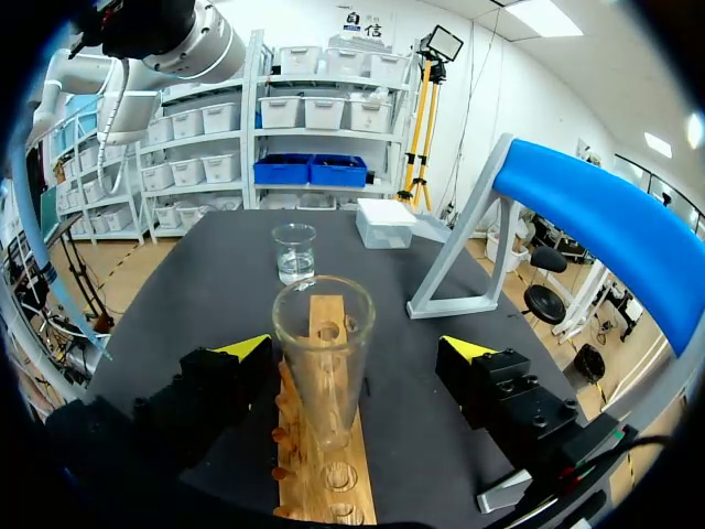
which is deeper pixel (255,133) or pixel (413,270)
Answer: pixel (255,133)
I'm trying to tell which is farther from the camera, pixel (236,170) or pixel (163,325).
Answer: pixel (236,170)
How far apart are pixel (413,270) and pixel (163,325) in real space, point to point in inches? Leave out the unit.
Answer: 17.2
What's the 3D distance pixel (545,267) to pixel (499,162) in inches? Leave out the unit.
Answer: 50.7
How much distance separates the camera from pixel (545,267) in inches? Leave out the unit.
Answer: 41.2
From the camera's point of view, is pixel (427,143) or pixel (499,162) farther away?
Answer: pixel (427,143)
What's the as-the-crow-flies distance from pixel (236,170) to pixel (427,143) in inches? Leave out the unit.
Answer: 63.8
